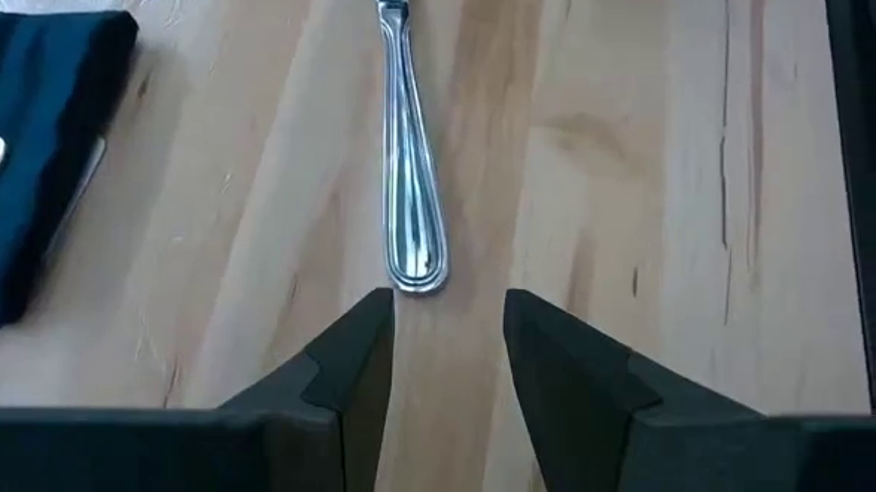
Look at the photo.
<question>What is the full left/right, up/down, forward/back move of the jaws toward the thin silver knife at (x=414, y=225)? Answer in m. Reply in plain English.</question>
<answer>The TCP reaches the thin silver knife at (x=414, y=225) after a tool-frame translation of 0.006 m left, 0.003 m up and 0.051 m forward.</answer>
